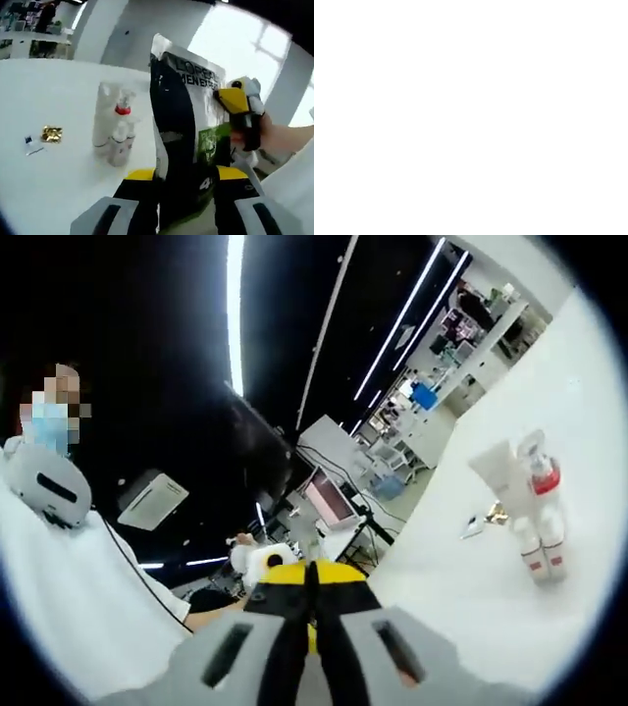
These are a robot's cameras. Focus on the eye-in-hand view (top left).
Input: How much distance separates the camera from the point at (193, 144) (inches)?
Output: About 3.9in.
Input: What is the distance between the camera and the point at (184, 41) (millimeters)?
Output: About 2275mm.
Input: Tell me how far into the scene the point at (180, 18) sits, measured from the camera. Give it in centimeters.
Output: About 221.3cm.
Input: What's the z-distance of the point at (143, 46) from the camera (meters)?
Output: About 2.673m.
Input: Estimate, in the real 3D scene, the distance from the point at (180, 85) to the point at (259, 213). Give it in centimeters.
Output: About 9.5cm.
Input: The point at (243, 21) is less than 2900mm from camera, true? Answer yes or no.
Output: Yes.
